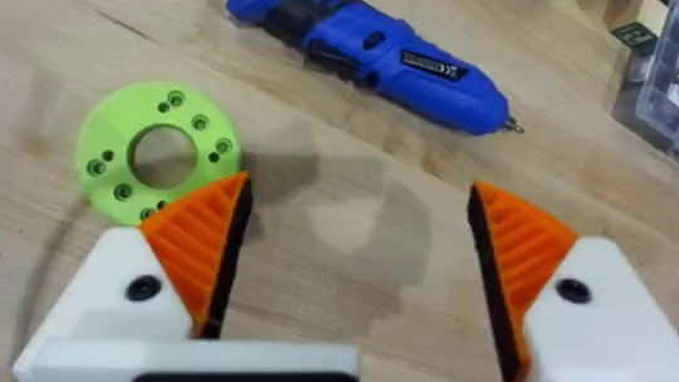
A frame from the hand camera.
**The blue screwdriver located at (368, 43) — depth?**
28.7 cm

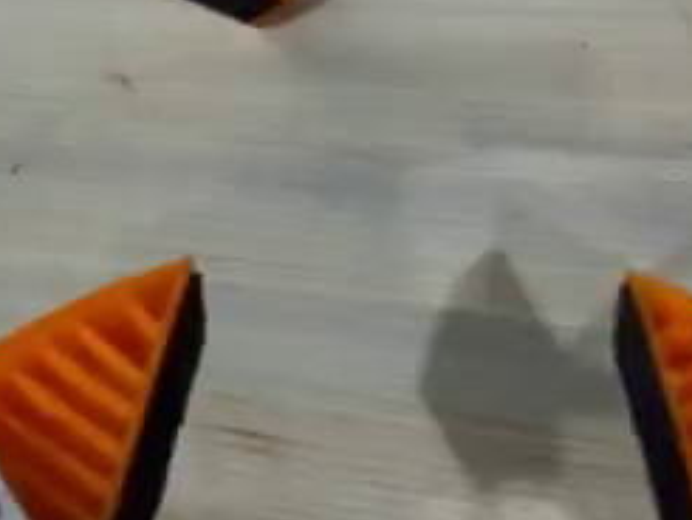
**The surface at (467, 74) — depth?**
34.4 cm

